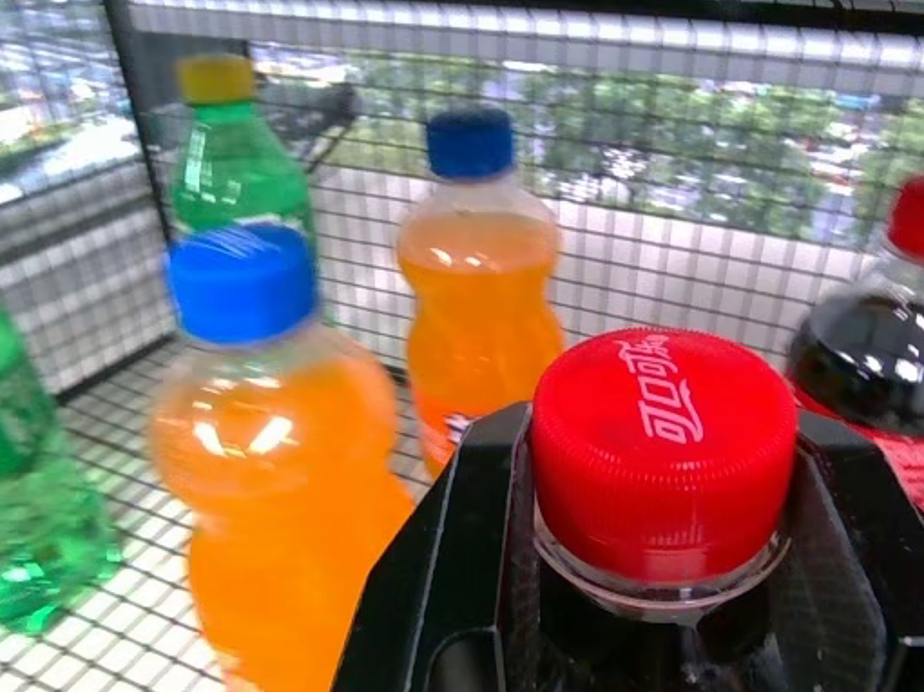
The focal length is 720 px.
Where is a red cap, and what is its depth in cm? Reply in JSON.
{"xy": [667, 451], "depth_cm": 7.2}
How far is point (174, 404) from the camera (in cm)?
14.9
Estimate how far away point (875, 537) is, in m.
0.066
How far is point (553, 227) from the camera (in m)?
0.277
